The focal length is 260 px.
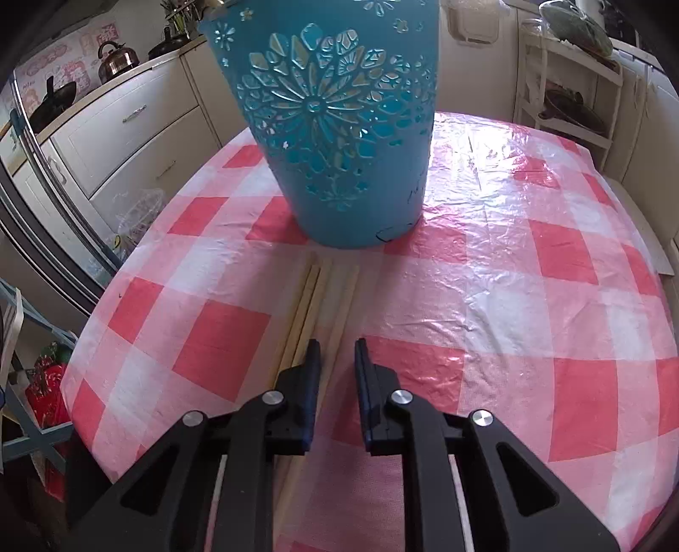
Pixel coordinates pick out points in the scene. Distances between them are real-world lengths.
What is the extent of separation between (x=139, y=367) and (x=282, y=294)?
0.12 m

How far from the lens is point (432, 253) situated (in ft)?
0.52

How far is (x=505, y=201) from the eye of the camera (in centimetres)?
17.6

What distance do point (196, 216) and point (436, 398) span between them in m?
0.26

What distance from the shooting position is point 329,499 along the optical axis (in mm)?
88

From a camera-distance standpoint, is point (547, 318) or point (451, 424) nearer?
point (451, 424)

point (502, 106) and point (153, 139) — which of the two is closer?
point (502, 106)

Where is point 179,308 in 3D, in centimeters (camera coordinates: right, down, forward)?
(-11.8, 1.8, 16.6)

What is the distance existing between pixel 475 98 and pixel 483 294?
1063 mm

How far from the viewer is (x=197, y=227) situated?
0.721ft

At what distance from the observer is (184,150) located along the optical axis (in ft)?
3.33

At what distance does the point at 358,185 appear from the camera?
12.9 cm

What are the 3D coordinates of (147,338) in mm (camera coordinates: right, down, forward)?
(-144, 41, 154)

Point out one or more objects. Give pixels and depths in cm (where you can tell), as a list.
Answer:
- white rack (568,85)
- blue cut-out basket (339,126): 9.8 cm
- red-and-white checked table (551,255): 13.9 cm

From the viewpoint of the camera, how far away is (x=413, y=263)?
158mm

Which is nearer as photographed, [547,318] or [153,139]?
[547,318]

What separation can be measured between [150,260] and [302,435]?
0.23 m

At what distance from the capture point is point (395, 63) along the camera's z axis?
2.96 inches
